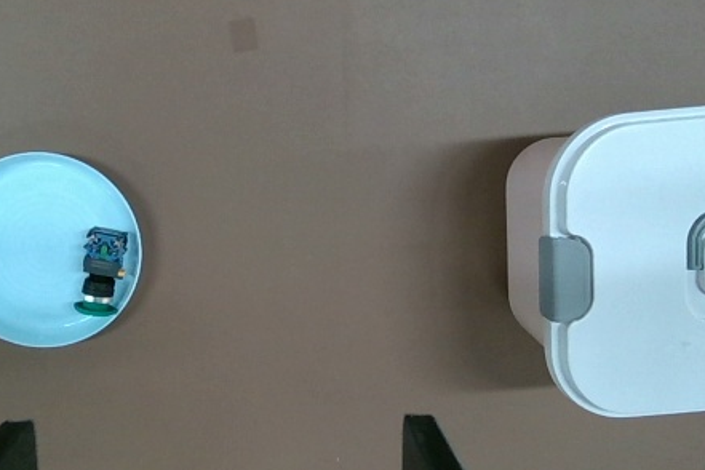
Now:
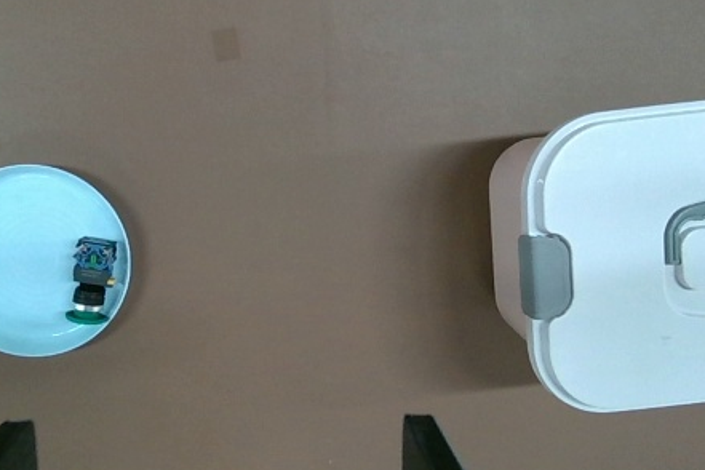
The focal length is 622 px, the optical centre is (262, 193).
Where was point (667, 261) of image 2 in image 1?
[689, 266]
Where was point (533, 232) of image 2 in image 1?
[554, 234]
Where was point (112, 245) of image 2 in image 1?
[123, 236]
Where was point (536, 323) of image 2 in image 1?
[555, 326]
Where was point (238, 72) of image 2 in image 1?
[255, 64]
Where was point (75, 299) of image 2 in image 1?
[85, 290]
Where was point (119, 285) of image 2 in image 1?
[129, 277]
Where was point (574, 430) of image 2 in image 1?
[583, 433]
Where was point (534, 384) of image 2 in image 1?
[547, 387]
